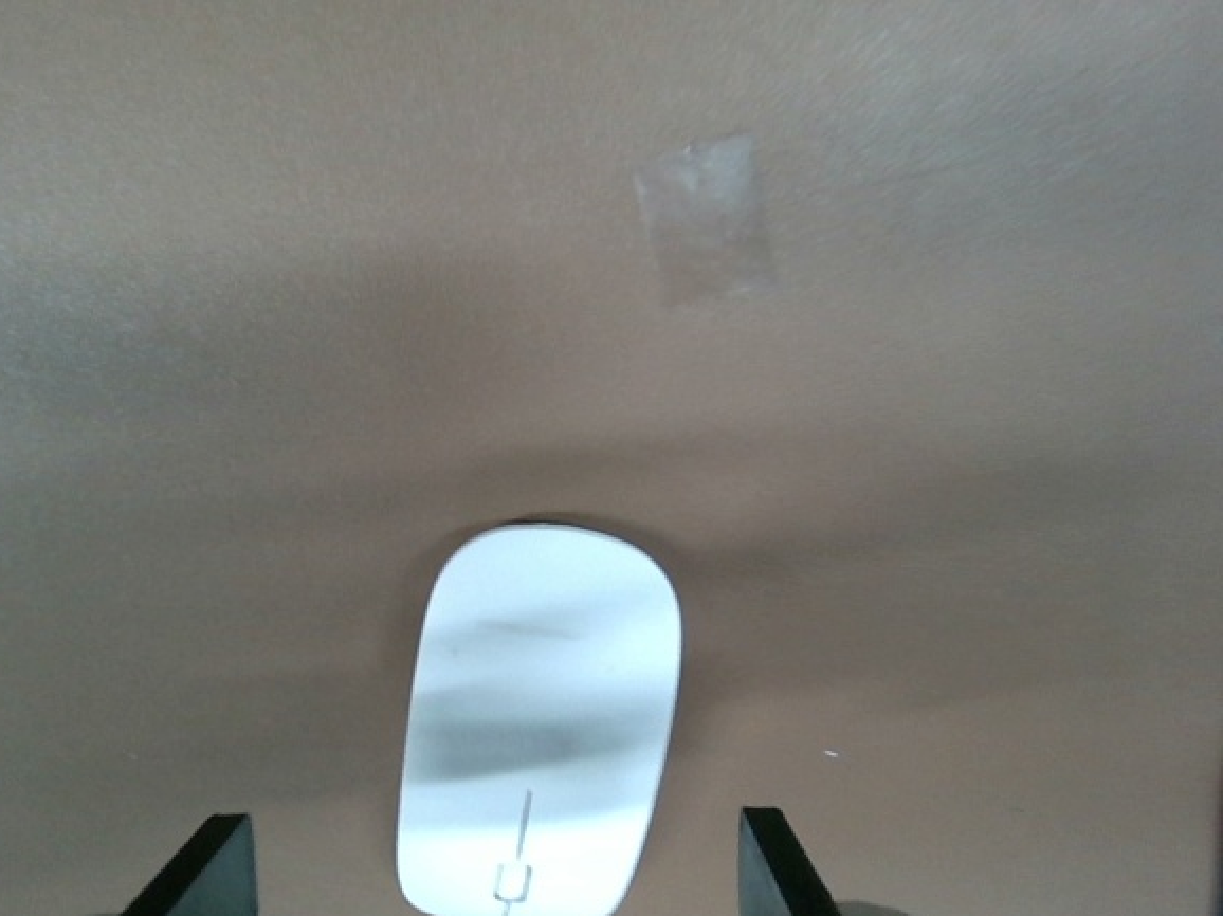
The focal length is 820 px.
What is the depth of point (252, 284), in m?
0.169
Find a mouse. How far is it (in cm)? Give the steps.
Location: (549, 661)
Endpoints: (408, 711), (667, 743)
Apparent size = sqrt((667 - 408)**2 + (743 - 711)**2) = 261 px
Real size ~ 6.1 cm
Distance = focal length * real size / apparent size = 820 * 6.1 / 261 = 19.2 cm
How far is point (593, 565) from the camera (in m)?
0.183
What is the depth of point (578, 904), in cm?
20.7
